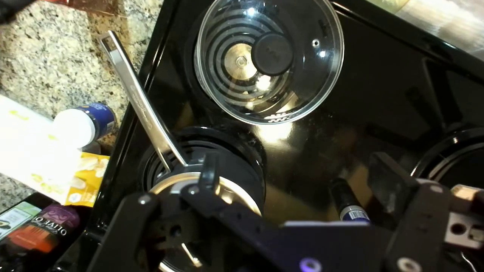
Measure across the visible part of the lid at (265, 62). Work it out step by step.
True size ≈ 21.5 cm
Edges: (194, 62), (342, 62)
Size in pixels = 342 − 194 = 148 px
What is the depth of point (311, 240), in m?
0.088
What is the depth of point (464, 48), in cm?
47.0
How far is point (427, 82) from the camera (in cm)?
42.0
